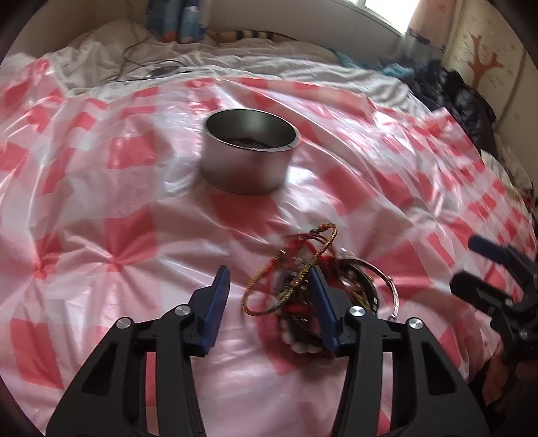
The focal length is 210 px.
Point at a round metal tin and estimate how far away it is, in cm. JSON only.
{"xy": [242, 171], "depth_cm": 17.7}
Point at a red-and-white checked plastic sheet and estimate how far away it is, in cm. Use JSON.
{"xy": [101, 202], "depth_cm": 15.0}
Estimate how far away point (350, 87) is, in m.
0.556
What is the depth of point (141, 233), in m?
0.152
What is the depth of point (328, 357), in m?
0.115
